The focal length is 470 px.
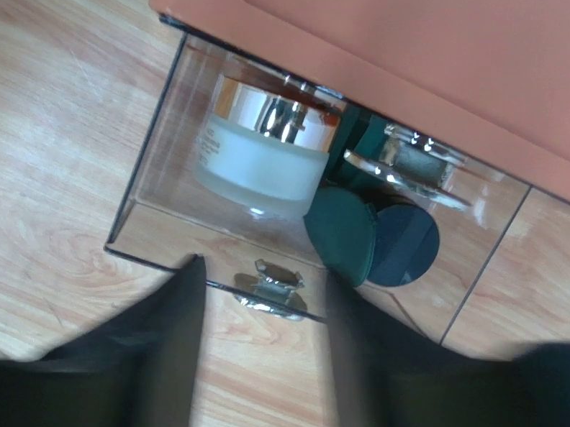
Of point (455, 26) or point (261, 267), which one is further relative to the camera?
point (261, 267)

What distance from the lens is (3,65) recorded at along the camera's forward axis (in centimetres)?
21.4

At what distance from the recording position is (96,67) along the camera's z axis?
0.725 feet

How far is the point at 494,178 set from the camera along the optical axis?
10.76 inches

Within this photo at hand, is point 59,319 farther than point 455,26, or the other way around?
point 59,319

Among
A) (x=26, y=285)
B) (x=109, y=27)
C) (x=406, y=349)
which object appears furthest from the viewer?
(x=26, y=285)

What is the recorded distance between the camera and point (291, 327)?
0.28 metres

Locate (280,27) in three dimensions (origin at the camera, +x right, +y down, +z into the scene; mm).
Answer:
(-1, -36, 90)

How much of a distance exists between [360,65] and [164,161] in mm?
165

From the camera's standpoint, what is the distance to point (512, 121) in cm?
10.7

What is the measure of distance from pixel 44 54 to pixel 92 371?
205 millimetres

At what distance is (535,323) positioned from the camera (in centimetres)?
30.9

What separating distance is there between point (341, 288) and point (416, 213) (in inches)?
4.76

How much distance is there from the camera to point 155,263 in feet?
0.83

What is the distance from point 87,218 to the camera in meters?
0.24

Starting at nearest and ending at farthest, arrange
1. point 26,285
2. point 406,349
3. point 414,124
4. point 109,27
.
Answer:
point 406,349, point 414,124, point 109,27, point 26,285

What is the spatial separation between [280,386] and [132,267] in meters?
0.12

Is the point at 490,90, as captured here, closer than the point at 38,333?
Yes

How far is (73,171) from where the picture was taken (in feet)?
0.76

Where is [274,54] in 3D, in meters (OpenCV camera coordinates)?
(-0.002, -0.031, 0.091)

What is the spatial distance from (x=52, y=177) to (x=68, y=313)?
7.8cm

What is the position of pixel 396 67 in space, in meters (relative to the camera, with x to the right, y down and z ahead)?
(0.023, -0.031, 0.098)
